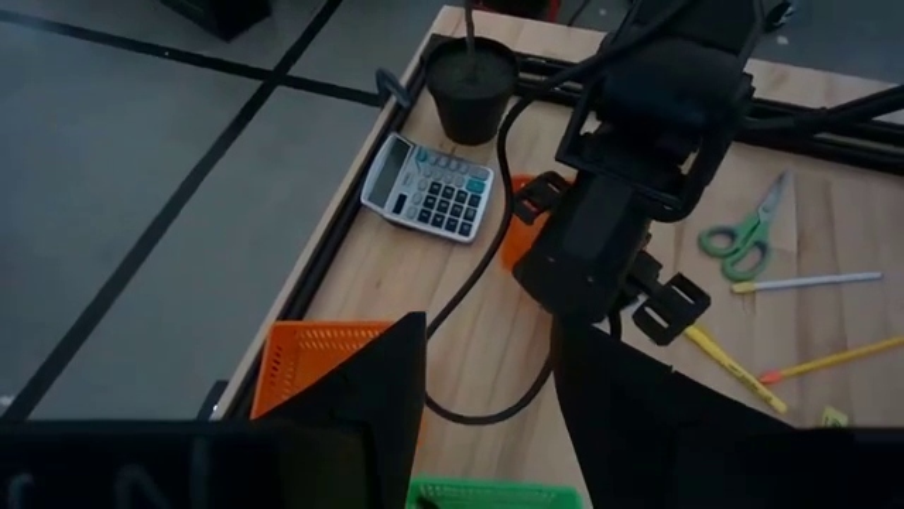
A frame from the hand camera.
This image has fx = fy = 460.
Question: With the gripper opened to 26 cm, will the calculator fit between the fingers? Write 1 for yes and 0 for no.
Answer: 1

